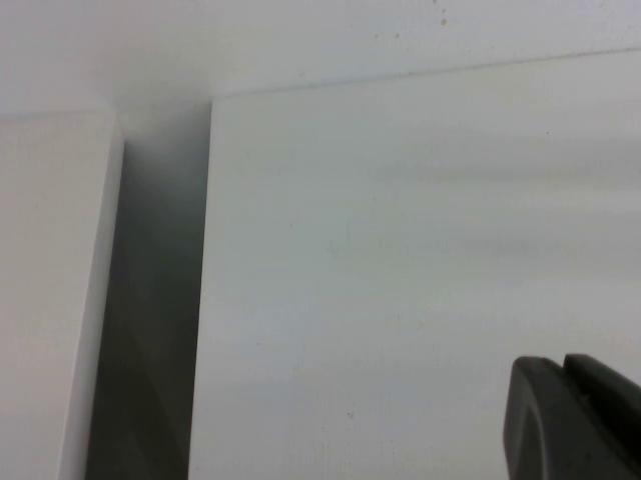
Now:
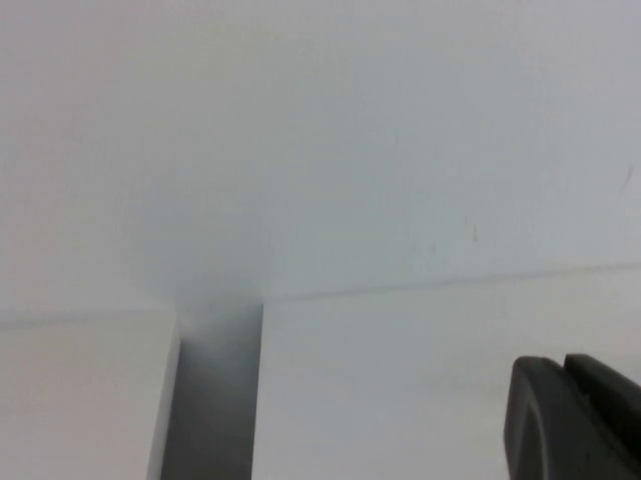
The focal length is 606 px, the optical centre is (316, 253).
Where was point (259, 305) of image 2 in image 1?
[208, 103]
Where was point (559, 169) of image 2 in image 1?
out of view
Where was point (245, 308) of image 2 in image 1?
[193, 105]
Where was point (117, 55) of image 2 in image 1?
out of view
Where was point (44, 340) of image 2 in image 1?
out of view
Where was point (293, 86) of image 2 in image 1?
out of view
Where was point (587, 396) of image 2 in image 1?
on the gripper
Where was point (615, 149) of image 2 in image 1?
out of view
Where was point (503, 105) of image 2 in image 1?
out of view
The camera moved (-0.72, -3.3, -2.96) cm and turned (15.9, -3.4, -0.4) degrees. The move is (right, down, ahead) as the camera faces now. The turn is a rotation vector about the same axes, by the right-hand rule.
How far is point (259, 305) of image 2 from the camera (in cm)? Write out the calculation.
Match in image 1: (208, 103)
Lens distortion: small
Without the rotation = (208, 103) rotated by (-15.9, 3.4, 0.4) degrees = (248, 274)
Disparity in y = 274 − 305 = -31 px
Pixels from centre = 274 − 253 = 21 px
Depth = (focal length × move down − pixels from centre × move ahead) ÷ disparity = (606 × (-3.3) − 21 × (-2.96)) ÷ (-31) = (-1999.8 − (-62.16)) ÷ (-31) = -1937.64 ÷ (-31) = 62.5 cm
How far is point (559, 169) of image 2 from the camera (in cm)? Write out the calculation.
Match in image 1: out of view, so can't triangulate
Depth ≈ 55.1 cm
